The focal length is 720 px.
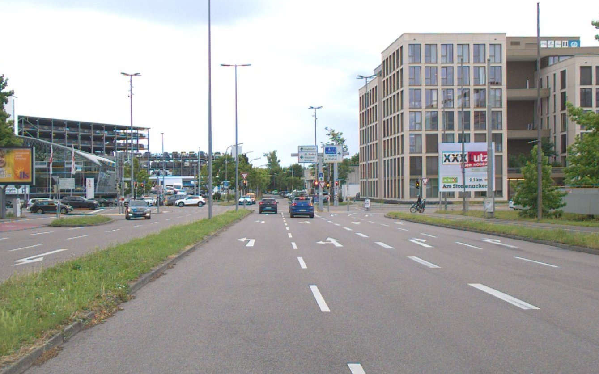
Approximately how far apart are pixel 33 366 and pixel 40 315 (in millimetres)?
1634

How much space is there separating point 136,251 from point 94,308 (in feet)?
25.9

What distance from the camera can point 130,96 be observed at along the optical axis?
3016 inches

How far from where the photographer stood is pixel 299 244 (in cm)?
2416

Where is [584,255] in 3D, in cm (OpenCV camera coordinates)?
(768, 177, 1987)

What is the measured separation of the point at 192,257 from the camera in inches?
741

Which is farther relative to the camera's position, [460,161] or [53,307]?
[460,161]

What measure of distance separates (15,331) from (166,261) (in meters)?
9.54

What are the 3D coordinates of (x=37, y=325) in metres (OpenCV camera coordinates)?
(-2.63, 1.33, 7.14)

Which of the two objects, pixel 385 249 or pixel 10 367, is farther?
pixel 385 249

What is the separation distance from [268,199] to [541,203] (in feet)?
107

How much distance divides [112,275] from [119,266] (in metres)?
2.33

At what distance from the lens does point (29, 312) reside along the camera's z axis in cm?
725

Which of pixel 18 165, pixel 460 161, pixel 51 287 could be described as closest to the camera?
pixel 51 287

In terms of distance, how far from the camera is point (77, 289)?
32.5ft

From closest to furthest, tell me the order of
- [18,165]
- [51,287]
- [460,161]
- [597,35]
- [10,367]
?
[10,367], [51,287], [597,35], [18,165], [460,161]

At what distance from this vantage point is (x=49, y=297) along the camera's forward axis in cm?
873

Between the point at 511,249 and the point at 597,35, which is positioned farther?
the point at 597,35

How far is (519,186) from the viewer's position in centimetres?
4358

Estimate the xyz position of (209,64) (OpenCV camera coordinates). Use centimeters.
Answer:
(-471, -611, 3753)

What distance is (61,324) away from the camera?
25.4 ft

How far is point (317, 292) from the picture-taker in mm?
11740

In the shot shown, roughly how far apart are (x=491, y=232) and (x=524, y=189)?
47.5 ft
